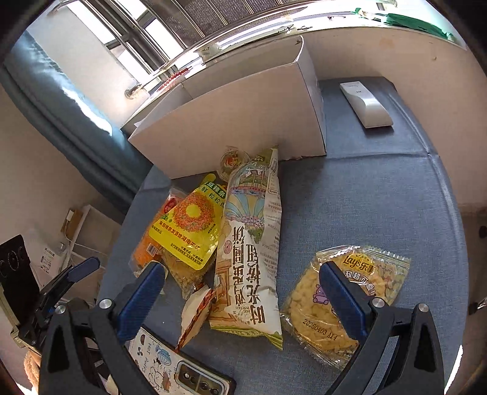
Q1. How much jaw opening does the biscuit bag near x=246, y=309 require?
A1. 5.4 cm

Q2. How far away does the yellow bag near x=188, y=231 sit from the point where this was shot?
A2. 19.2 cm

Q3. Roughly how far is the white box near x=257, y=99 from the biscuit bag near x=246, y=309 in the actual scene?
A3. 18.6 cm

